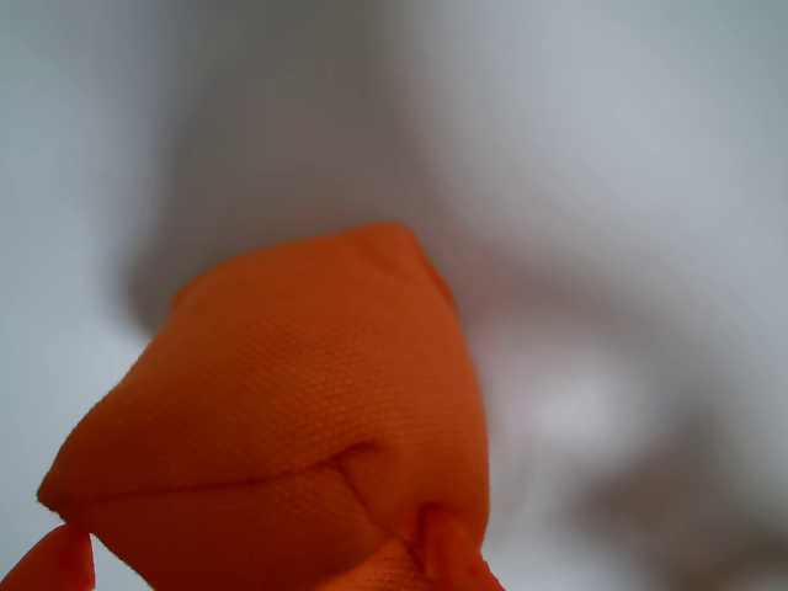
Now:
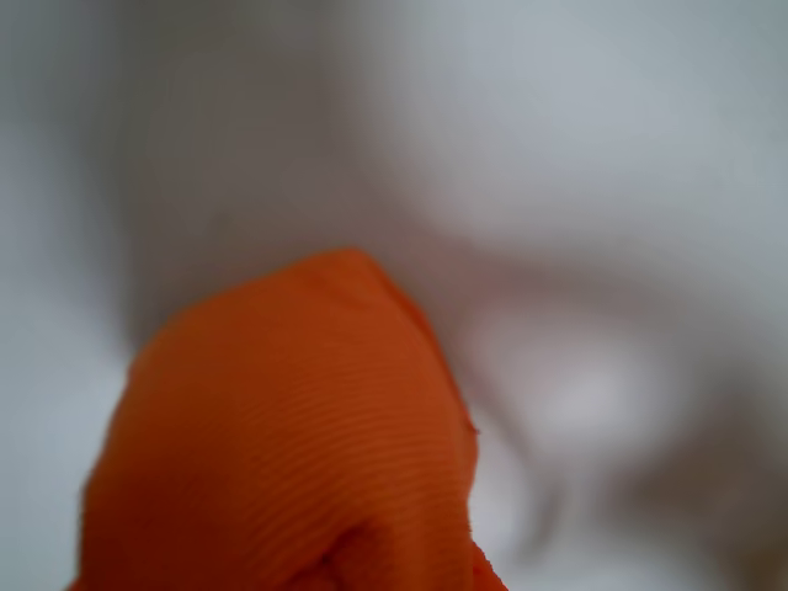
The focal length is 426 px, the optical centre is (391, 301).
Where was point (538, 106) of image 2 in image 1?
[601, 132]
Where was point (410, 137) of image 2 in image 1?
[483, 137]
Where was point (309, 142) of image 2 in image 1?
[390, 123]
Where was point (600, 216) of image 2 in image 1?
[632, 243]
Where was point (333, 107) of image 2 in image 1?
[420, 95]
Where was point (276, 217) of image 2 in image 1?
[342, 188]
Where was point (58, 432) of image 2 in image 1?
[69, 364]
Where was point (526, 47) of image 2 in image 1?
[603, 77]
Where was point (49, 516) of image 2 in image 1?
[34, 451]
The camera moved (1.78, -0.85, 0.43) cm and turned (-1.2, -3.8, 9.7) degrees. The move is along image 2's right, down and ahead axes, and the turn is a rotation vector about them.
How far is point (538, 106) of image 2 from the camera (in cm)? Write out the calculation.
Match in image 1: (601, 132)
Lens distortion: small
Without the rotation = (601, 132) rotated by (1.2, 3.8, -9.7) degrees = (605, 79)
Shift in x = 605 - 538 = 67 px
Pixels from centre = 605 - 391 = 214 px
Depth = (focal length * move right - pixels from centre * move ahead) / shift = (426 * 1.78 - 214 * 0.43) / 67 = (758.28 - 92.02) / 67 = 666.26 / 67 = 9.9 cm
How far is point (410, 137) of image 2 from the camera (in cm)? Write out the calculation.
Match in image 1: (483, 137)
Lens distortion: small
Without the rotation = (483, 137) rotated by (1.2, 3.8, -9.7) degrees = (483, 108)
Shift in x = 483 - 410 = 73 px
Pixels from centre = 483 - 391 = 92 px
Depth = (focal length * move right - pixels from centre * move ahead) / shift = (426 * 1.78 - 92 * 0.43) / 73 = (758.28 - 39.56) / 73 = 718.72 / 73 = 9.8 cm
